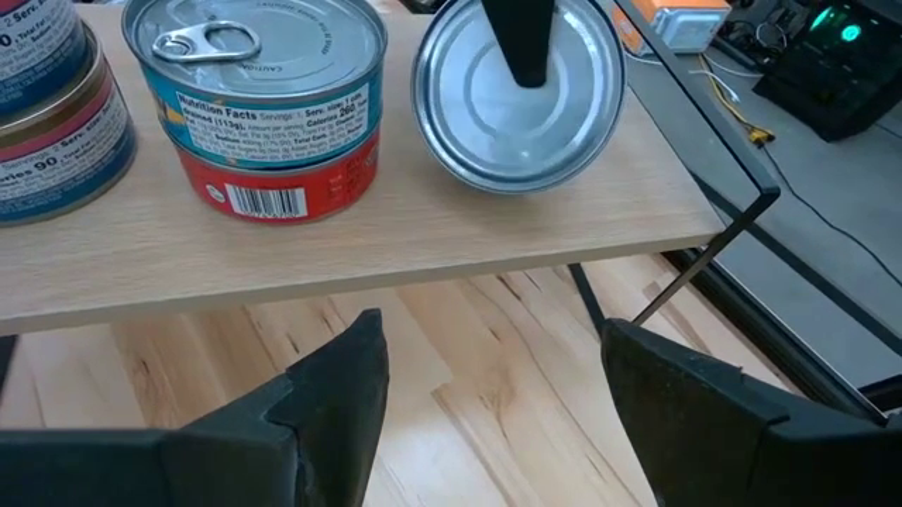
Operator: If the silver-topped can near (515, 138) were picked up and set down at the blue-and-red labelled round tin near (261, 68), which way would it have moved across the image: left or right?
Robot: left
Operator: Which side of the frame should the silver pull-tab lid be slid toward to align with the gripper?
Robot: right
Operator: how far and which way, in camera directions (left/right, up/down, forward/back), is the red-labelled tin near (289, 196) from the blue-label can near (66, 147)?
Robot: right 7.3 cm, down 1.6 cm and forward 1.3 cm
Operator: For reaching the silver-topped can near (515, 138), does the silver pull-tab lid go up or down in the picture?
Robot: down
Operator: Looking at the picture, is the blue-and-red labelled round tin near (261, 68) down or up from the blue-label can near (66, 147)? Just say which.
Robot: up
